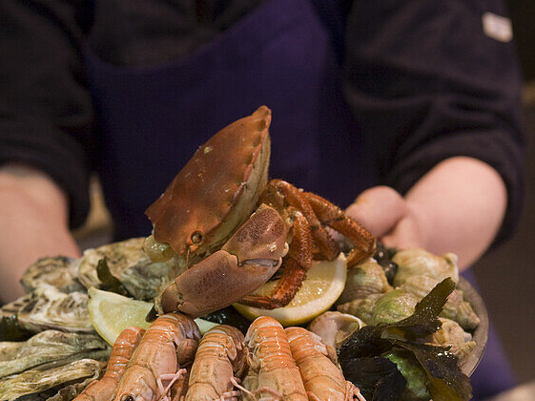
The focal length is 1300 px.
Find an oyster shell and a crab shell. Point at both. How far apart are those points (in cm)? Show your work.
Oyster shell: at (23, 355), depth ~ 89.5 cm
Crab shell: at (215, 188), depth ~ 83.5 cm
Offset across the image ~ 17.1 cm
Depth offset = 89.5 - 83.5 = 6.0 cm
Straight-line distance = sqrt(offset across the image**2 + depth offset**2) = sqrt(17.1**2 + 6.0**2) = 18.1 cm
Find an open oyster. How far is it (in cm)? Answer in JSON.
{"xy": [46, 311], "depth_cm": 94.4}
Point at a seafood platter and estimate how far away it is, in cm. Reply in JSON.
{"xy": [224, 376], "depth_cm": 80.2}
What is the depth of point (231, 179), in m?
0.831
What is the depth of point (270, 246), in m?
0.815
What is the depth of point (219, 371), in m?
0.802
